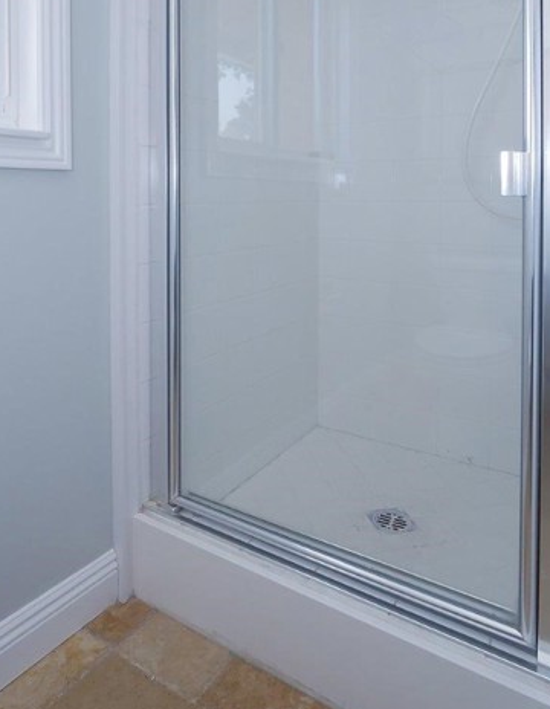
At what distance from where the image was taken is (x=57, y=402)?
1.38 m

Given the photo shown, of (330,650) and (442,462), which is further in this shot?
(442,462)

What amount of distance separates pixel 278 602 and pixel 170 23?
4.81 ft

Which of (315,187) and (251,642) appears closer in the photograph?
(251,642)

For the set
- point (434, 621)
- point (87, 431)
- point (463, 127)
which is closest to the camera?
point (434, 621)

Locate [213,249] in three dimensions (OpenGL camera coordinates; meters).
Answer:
(-0.19, 0.32, -1.71)

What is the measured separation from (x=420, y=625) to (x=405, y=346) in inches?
41.6

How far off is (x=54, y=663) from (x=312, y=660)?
60 centimetres

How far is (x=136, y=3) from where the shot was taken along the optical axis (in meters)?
1.38

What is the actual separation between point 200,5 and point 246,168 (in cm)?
48

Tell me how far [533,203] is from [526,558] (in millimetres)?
676

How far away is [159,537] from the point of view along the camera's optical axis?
1551 millimetres

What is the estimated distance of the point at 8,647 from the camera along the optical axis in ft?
4.37

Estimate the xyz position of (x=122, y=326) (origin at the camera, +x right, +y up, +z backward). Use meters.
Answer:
(-0.39, 0.08, -1.49)

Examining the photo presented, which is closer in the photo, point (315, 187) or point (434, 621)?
point (434, 621)

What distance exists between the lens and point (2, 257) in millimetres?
1201

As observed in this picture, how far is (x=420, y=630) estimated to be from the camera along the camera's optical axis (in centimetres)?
120

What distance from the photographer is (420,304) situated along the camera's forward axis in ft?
6.63

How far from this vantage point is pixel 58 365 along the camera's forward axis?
53.7 inches

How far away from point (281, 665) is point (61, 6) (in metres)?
1.56

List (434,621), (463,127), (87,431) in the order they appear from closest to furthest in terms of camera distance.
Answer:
(434,621) → (87,431) → (463,127)

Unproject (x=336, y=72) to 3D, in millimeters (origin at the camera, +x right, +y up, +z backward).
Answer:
(214, 975, -1927)

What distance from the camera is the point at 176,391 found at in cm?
163
